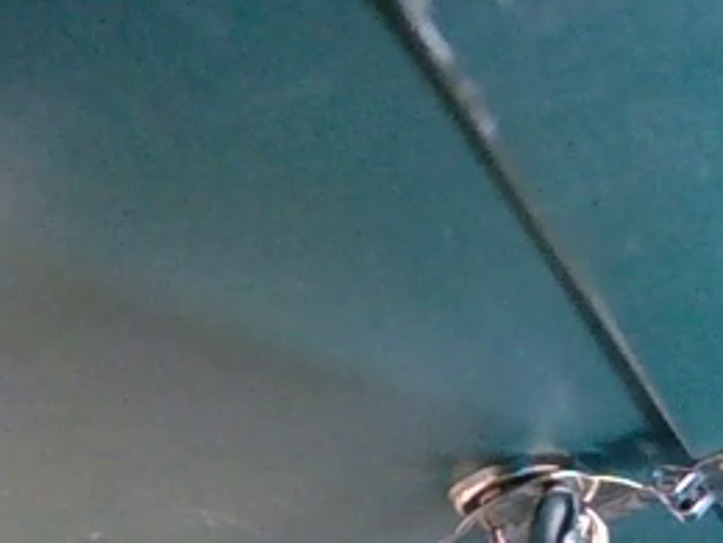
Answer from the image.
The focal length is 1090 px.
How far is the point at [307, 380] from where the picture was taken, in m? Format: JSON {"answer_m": 0.073}
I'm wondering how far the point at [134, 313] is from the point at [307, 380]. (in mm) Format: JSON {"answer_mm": 14}
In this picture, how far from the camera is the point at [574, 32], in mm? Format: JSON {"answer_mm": 44}
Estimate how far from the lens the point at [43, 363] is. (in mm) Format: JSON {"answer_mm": 69}
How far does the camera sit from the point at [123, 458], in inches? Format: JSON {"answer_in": 3.3}
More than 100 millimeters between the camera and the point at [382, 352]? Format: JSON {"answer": false}
